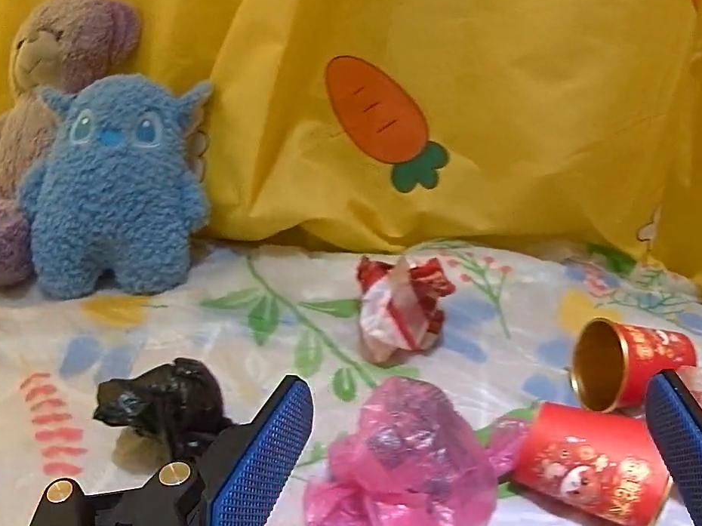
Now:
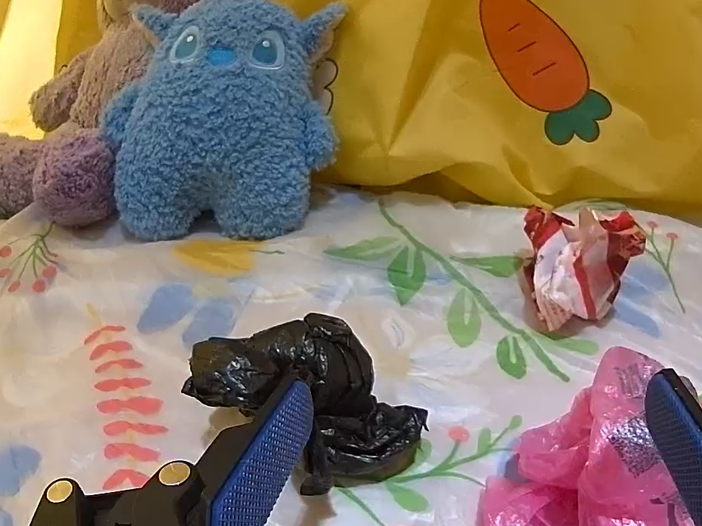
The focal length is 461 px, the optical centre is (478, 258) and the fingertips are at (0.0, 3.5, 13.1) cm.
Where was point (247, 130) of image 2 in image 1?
[133, 202]
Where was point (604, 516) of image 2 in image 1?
[381, 502]
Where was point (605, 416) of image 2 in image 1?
[367, 427]
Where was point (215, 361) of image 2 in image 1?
[111, 394]
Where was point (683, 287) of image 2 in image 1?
[511, 315]
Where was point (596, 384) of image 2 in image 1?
[367, 404]
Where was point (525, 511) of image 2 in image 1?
[332, 500]
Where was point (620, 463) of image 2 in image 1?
[376, 460]
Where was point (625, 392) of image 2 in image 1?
[390, 409]
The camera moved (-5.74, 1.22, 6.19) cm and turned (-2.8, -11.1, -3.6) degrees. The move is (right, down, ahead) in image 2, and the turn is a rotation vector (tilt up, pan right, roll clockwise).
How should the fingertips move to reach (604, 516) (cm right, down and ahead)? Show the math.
In image 1: (381, 502)
Lens distortion: too large to triangulate
Estimated depth ≈ 12.7 cm
Right of the camera ≈ 4.0 cm
Down from the camera ≈ 8.3 cm
From the fingertips = (right, down, depth) - fingertips = (4.0, 8.3, 12.7) - (0.0, 3.5, 13.1) = (4.0, 4.8, -0.4) cm
Between the fingers? no
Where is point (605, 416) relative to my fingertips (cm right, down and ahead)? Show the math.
In image 1: (367, 427)
Lens distortion: too large to triangulate
Estimated depth ≈ 14.1 cm
Right of the camera ≈ 4.1 cm
Down from the camera ≈ 5.2 cm
From the fingertips = (right, down, depth) - fingertips = (4.1, 5.2, 14.1) - (0.0, 3.5, 13.1) = (4.1, 1.7, 1.0) cm
Between the fingers? no
